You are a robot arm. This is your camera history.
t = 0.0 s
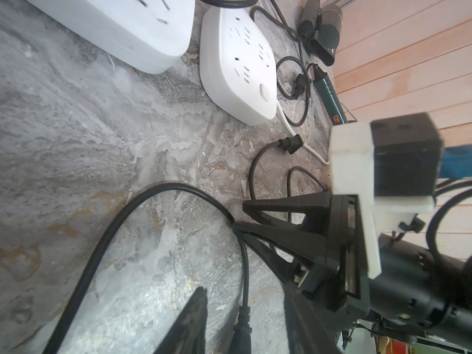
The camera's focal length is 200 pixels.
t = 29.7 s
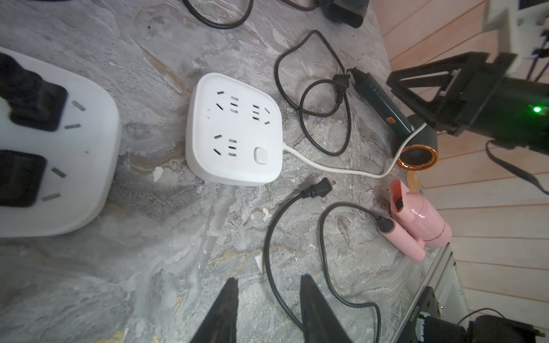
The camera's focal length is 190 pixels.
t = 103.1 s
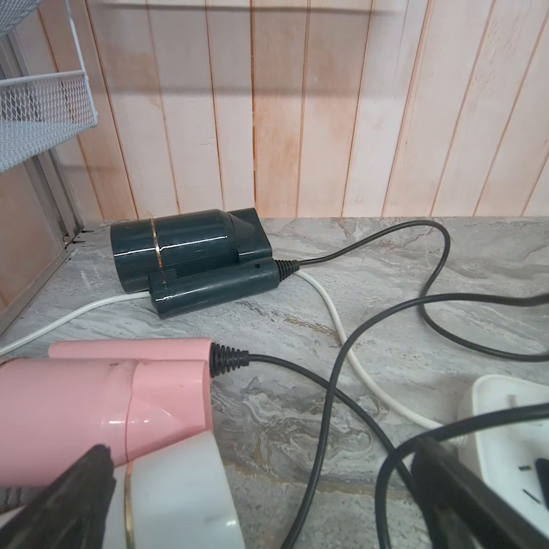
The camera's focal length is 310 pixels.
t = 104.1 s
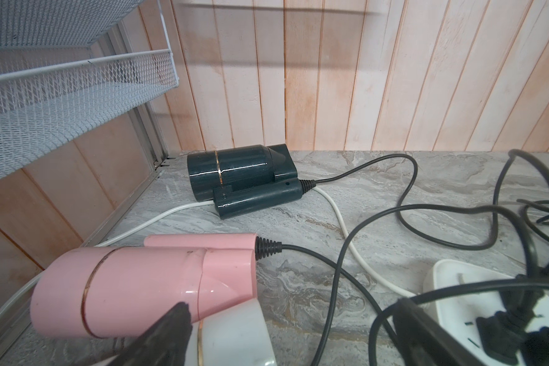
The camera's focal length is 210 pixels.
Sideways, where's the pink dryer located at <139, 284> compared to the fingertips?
11.3 cm left
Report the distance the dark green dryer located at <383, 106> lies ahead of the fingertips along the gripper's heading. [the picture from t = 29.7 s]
34.3 cm
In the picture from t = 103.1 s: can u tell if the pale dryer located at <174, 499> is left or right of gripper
Left
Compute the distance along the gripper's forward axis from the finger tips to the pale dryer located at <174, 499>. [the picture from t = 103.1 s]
0.8 cm
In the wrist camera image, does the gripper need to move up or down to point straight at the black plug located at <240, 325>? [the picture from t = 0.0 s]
Down
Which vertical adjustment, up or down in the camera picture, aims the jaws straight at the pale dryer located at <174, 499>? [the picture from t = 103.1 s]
Down
